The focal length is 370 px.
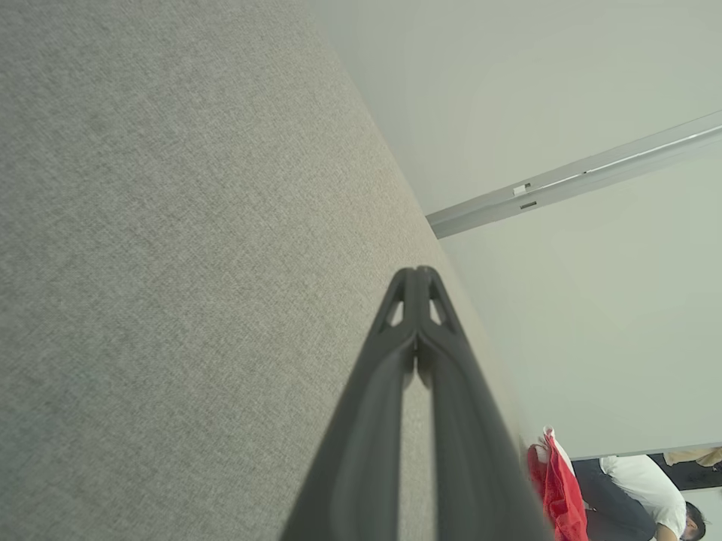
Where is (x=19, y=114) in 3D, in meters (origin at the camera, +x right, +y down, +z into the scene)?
(-0.131, -0.060, 0.144)

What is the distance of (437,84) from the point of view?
2.161 feet

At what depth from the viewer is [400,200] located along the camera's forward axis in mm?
428

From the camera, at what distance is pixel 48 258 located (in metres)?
0.144

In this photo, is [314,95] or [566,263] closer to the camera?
[314,95]

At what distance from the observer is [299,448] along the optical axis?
213 millimetres

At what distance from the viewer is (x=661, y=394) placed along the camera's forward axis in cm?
94.8

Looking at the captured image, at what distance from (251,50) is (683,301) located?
1.022m

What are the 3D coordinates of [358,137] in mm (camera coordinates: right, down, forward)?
(-2, -140, 377)

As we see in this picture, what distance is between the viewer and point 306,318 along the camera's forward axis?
23.8 centimetres

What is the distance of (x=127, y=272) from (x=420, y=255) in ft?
1.010

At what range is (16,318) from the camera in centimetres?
13.3

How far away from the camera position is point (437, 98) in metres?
0.672

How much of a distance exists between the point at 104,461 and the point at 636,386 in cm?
122.5

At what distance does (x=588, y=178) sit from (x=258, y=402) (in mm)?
756

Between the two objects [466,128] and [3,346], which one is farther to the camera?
[466,128]

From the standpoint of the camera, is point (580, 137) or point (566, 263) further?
point (566, 263)
